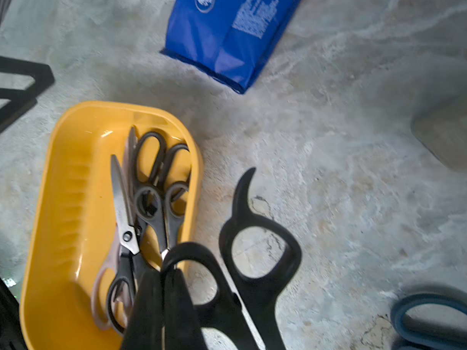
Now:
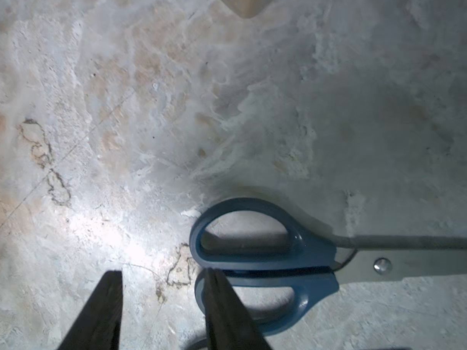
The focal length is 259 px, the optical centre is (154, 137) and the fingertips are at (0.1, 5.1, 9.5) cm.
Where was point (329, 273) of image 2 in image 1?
out of view
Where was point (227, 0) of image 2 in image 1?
[441, 158]
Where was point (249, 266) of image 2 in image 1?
[445, 348]
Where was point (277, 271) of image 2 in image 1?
out of view
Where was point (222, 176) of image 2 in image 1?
[419, 274]
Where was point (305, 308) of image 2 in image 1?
out of view
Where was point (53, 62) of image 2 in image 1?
[285, 164]
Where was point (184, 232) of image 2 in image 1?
[381, 307]
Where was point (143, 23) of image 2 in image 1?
[362, 154]
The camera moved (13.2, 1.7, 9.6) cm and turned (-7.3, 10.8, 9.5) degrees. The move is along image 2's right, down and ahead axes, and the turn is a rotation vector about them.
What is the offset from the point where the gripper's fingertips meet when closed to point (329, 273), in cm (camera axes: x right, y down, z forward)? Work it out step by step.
In image 1: out of view, so can't triangulate
Depth by eye ≈ 12.7 cm
Right of the camera ≈ 8.6 cm
Down from the camera ≈ 6.2 cm
From the fingertips = (right, down, depth) − fingertips = (8.6, 6.2, 12.7) − (0.1, 5.1, 9.5) = (8.5, 1.1, 3.2) cm
Between the fingers? no
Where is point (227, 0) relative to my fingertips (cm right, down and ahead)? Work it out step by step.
In image 1: (441, 158)
Lens distortion: small
Without the rotation = (441, 158) rotated by (7.3, -10.8, -9.5) degrees = (349, 88)
Parallax in x = 349 − 227 = 122 px
Pixels from centre = 349 − 154 = 195 px
Depth = (focal length × move right − pixels from centre × move ahead) / parallax = (259 × 13.2 − 195 × 9.6) / 122 = (3418.8 − 1872) / 122 = 1546.8 / 122 = 12.7 cm
Right of the camera ≈ 3.6 cm
Down from the camera ≈ -6.3 cm
From the fingertips = (right, down, depth) − fingertips = (3.6, -6.3, 12.7) − (0.1, 5.1, 9.5) = (3.5, -11.4, 3.2) cm
Between the fingers? no
